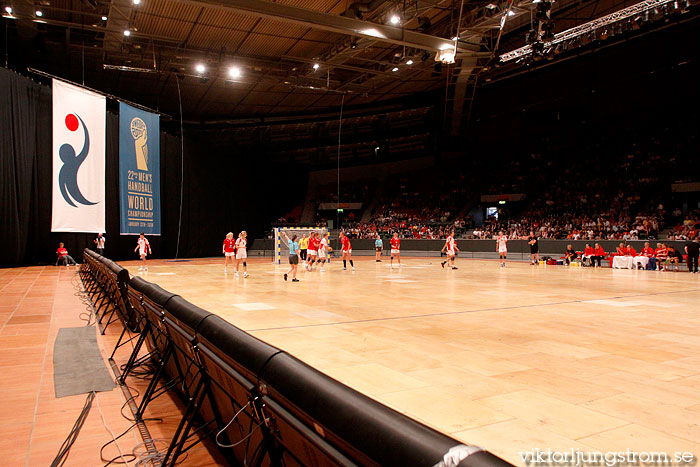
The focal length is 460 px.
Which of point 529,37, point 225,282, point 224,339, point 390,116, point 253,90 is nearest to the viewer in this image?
point 224,339

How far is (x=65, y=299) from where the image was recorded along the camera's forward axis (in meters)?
12.0

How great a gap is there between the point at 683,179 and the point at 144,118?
108 ft

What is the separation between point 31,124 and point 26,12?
597 centimetres

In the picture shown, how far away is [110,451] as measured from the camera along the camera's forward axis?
349 centimetres

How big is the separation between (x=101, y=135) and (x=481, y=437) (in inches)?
912

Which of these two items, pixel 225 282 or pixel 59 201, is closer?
pixel 225 282

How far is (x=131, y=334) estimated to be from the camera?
7715mm

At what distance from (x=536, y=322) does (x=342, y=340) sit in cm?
392

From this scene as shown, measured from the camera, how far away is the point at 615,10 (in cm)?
2469

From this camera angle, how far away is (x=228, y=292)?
1307cm

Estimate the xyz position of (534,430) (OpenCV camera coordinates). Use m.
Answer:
(1.48, 1.59, 3.74)

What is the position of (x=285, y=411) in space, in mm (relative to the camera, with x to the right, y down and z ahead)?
(-259, 714, 1862)

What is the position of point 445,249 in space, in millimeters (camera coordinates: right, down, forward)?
(4998, 837, 24297)

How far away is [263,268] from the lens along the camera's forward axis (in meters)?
24.4

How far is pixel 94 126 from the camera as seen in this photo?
21578 millimetres

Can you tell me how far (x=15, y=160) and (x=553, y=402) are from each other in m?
24.8

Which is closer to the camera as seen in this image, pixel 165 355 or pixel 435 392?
pixel 165 355

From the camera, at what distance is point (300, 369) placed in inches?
74.3

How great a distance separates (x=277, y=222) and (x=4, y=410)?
37747mm

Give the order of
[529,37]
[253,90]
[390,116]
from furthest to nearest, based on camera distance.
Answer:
[390,116]
[253,90]
[529,37]

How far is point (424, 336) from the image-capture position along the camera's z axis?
7355 millimetres
